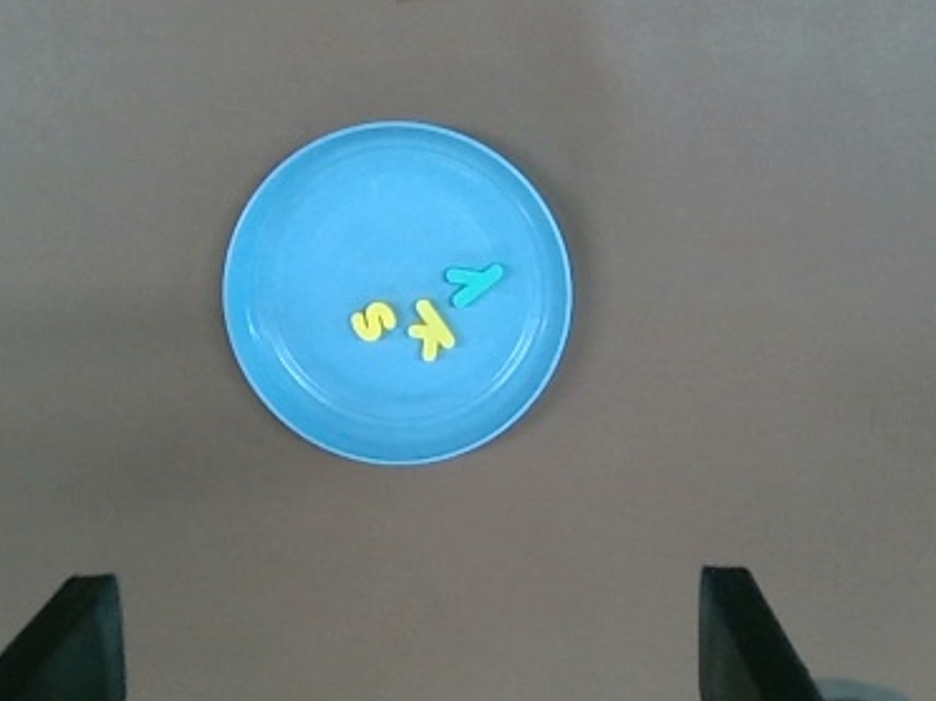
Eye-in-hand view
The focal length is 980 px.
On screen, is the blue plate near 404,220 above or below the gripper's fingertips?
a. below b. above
b

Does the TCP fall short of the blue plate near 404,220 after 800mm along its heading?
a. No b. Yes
a

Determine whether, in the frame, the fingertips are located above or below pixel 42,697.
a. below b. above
b

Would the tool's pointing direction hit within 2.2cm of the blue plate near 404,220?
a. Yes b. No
b

